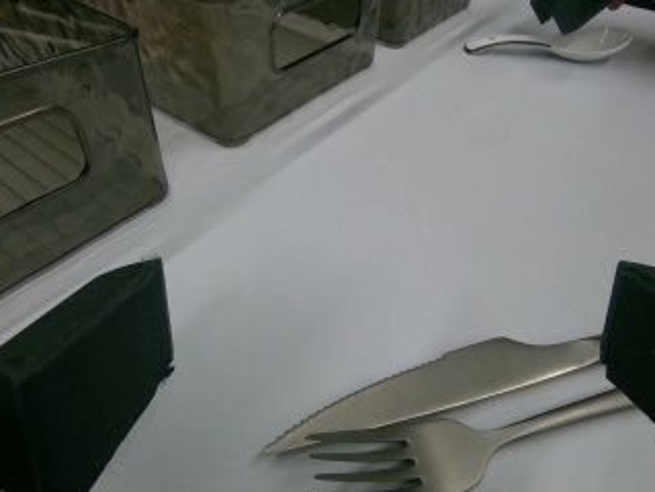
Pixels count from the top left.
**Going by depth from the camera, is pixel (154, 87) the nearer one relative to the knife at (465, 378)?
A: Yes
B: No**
B

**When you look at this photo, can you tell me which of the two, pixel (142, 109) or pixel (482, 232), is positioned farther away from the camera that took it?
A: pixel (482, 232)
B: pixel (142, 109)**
A

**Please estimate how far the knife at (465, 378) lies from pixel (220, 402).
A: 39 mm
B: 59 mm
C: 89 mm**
C

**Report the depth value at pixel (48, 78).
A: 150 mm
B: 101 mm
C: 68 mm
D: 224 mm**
A

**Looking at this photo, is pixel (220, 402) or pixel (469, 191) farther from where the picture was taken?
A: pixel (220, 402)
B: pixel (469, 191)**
B

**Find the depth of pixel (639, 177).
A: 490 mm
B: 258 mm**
B

